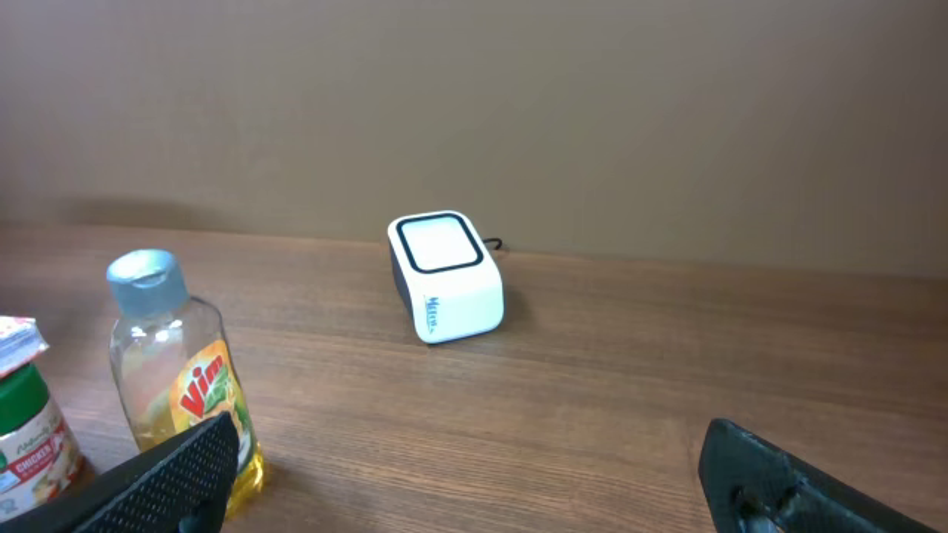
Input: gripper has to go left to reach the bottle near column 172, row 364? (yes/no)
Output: Yes
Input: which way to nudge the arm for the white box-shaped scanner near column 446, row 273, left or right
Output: It's left for the white box-shaped scanner near column 446, row 273.
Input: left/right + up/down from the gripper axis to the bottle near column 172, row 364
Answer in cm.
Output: In the end effector's frame, pointing the fingers straight at the bottle near column 172, row 364 calls for a shift of 15.3 centimetres to the left and 7.7 centimetres down.
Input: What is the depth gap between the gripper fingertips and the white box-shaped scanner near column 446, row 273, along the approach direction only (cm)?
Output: 33.0 centimetres or so.
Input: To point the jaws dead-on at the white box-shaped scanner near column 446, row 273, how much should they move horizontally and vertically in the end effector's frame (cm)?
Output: It's 2.3 centimetres to the left and 12.0 centimetres down.
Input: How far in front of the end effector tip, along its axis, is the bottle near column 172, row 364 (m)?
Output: Roughly 0.129 metres ahead of the tips.
